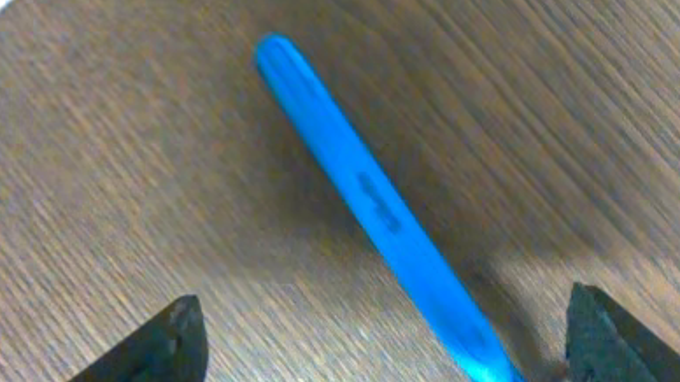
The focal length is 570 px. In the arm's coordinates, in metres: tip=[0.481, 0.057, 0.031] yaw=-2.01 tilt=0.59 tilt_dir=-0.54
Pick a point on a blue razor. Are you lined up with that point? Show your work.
Blue razor: at (426, 277)
Going straight down, the gripper lands at: (353, 297)
Error right in the image: about 0.014 m
Error up in the image: about 0.007 m
Image right, in the arm's axes = (cos(yaw), sin(yaw)) = (cos(-2.01), sin(-2.01)) = (-0.425, -0.905)
Image up, in the arm's axes = (-sin(yaw), cos(yaw)) = (0.905, -0.425)
Move = error right * image right + error up * image up = 0.014 * (-0.425, -0.905) + 0.007 * (0.905, -0.425) = (0.000, -0.016) m
New position = tip + move = (0.481, 0.057) + (0.000, -0.016) = (0.481, 0.041) m
Distance to move = sqrt(0.000^2 + (-0.016)^2) = 0.016 m
Lined up (within 0.02 m)? 0.016 < 0.02, so yes
